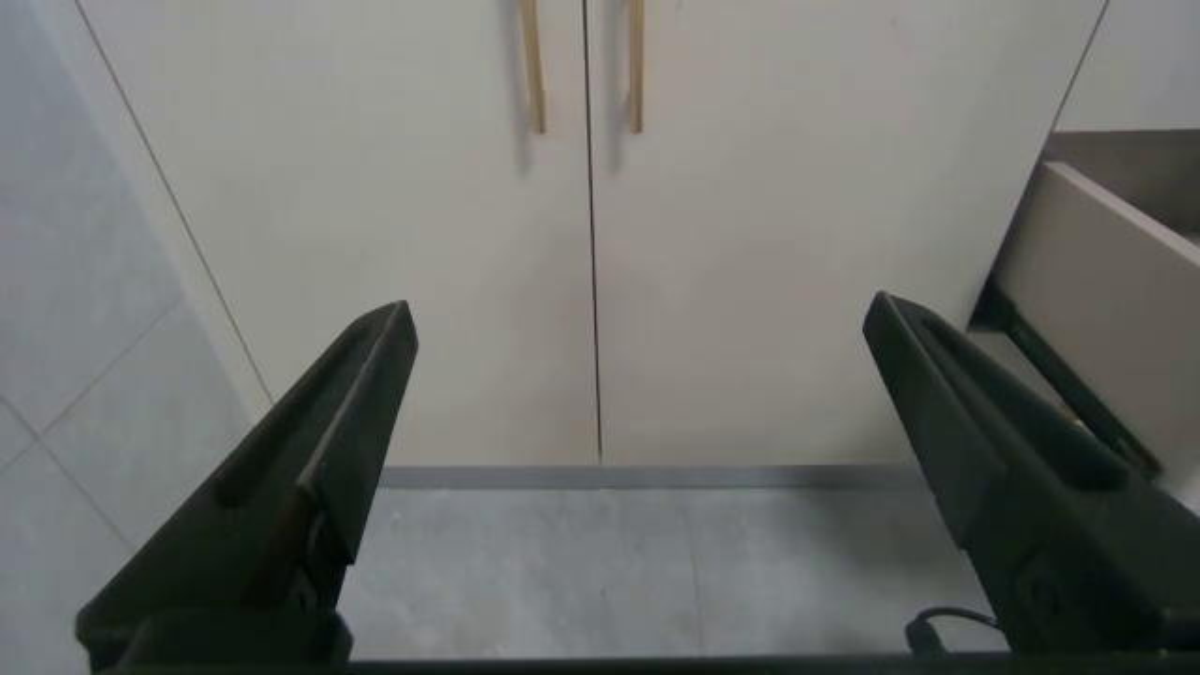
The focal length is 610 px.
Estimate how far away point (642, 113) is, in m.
0.500
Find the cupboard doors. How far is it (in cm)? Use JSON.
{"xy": [749, 209], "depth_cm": 57.5}
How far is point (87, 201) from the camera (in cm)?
52.8
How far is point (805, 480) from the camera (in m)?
0.882
